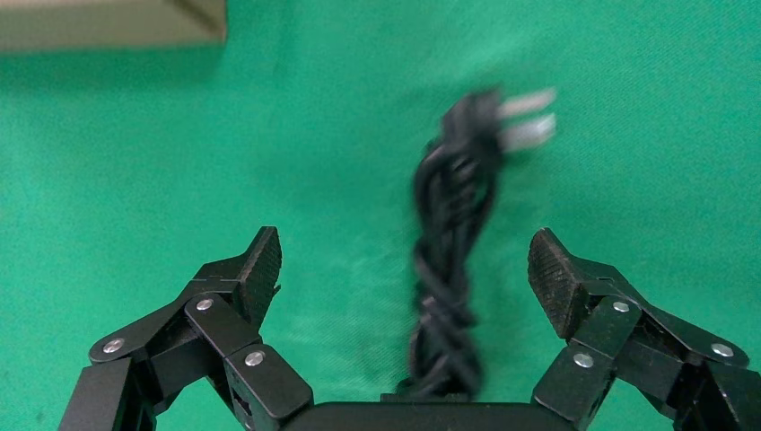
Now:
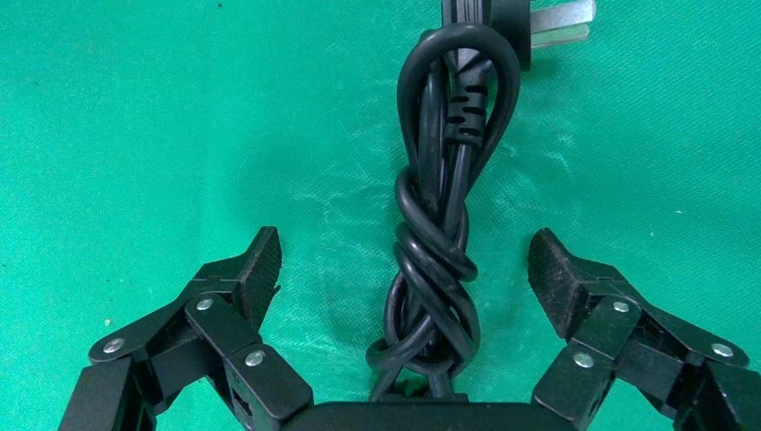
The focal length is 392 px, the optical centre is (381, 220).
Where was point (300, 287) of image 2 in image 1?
[339, 333]
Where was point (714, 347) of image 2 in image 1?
on the gripper
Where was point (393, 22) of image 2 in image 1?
[409, 126]
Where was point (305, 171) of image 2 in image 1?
[343, 239]
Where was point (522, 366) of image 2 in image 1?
[526, 394]
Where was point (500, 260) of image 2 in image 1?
[501, 305]
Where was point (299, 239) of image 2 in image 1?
[338, 292]
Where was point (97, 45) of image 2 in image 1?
[182, 147]
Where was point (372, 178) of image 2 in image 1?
[396, 242]
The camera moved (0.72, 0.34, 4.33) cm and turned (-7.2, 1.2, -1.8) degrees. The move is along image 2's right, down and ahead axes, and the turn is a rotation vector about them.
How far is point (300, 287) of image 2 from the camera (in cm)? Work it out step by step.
Match in image 1: (339, 333)
Lens distortion: small
With the camera's turn undone = (339, 333) rotated by (7.2, -1.2, 1.8) degrees = (329, 280)
Disparity in x = 329 - 300 = 29 px
Pixels from centre = 329 - 381 = -52 px
Depth = (focal length * move right - pixels from centre * move ahead) / disparity = (392 * 0.72 - (-52) * 4.33) / 29 = (282.24 - (-225.16)) / 29 = 507.4 / 29 = 17.5 cm
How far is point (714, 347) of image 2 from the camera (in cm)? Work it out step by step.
Match in image 1: it moves with the camera, so can't triangulate
Depth: about 9.3 cm
